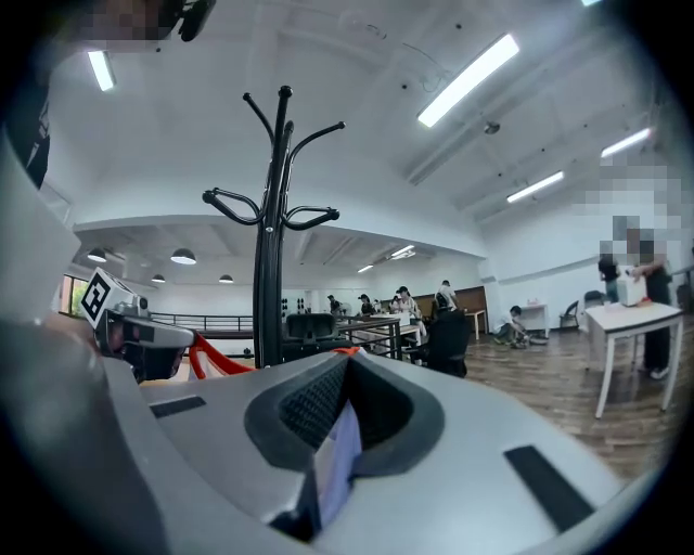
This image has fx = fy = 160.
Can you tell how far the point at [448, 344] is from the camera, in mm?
about 1588 mm
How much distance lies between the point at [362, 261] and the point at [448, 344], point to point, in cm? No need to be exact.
about 453 cm
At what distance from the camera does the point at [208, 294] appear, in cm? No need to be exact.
about 529 cm
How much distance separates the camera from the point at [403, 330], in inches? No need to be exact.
about 104 in
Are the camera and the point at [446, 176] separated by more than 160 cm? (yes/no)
yes
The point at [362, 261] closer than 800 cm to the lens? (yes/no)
yes
